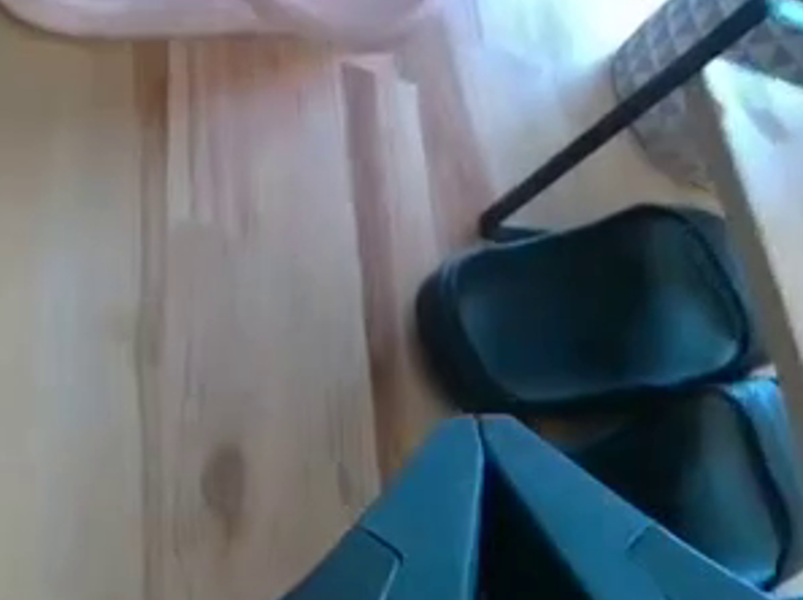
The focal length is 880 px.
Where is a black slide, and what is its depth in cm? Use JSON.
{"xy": [582, 317], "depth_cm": 42.9}
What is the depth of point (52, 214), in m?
0.34
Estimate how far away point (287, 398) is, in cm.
35.4
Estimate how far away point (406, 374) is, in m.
0.39
